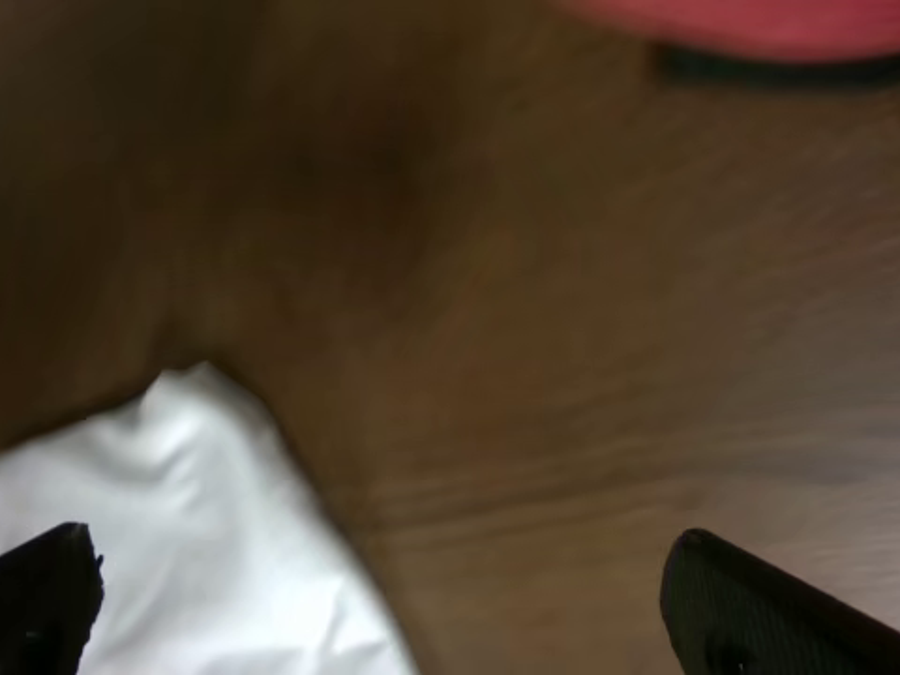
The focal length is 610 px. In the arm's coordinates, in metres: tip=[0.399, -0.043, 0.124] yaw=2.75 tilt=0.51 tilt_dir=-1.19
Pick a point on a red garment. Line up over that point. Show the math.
Red garment: pixel (805, 30)
Where the gripper would land: (516, 408)
Gap right in the image ≈ 0.080 m
Gap up in the image ≈ 0.115 m
Image right, in the arm's axes = (cos(yaw), sin(yaw)) = (cos(2.75), sin(2.75)) = (-0.924, 0.382)
Image up, in the arm's axes = (-sin(yaw), cos(yaw)) = (-0.382, -0.924)
Move = gap right × image right + gap up × image up = 0.080 × (-0.924, 0.382) + 0.115 × (-0.382, -0.924) = (-0.118, -0.076) m
Target = tip + move = (0.399, -0.043) + (-0.118, -0.076) = (0.281, -0.119) m
Distance to move = √((-0.118)² + (-0.076)²) = 0.140 m
Lined up to begin with (within 0.02 m)? 0.140 ≥ 0.02, so no
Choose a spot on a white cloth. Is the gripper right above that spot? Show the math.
White cloth: pixel (242, 597)
Where the gripper would land: (516, 408)
Gap right in the image ≈ -0.121 m
Gap up in the image ≈ -0.095 m
Image right, in the arm's axes = (cos(yaw), sin(yaw)) = (cos(2.75), sin(2.75)) = (-0.924, 0.382)
Image up, in the arm's axes = (-sin(yaw), cos(yaw)) = (-0.382, -0.924)
Move = gap right × image right + gap up × image up = -0.121 × (-0.924, 0.382) + (-0.095) × (-0.382, -0.924) = (0.148, 0.042) m
Target = tip + move = (0.399, -0.043) + (0.148, 0.042) = (0.547, -0.001) m
Distance to move = √(0.148² + 0.042²) = 0.154 m
Lined up (within 0.02 m)? 0.154 ≥ 0.02, so no
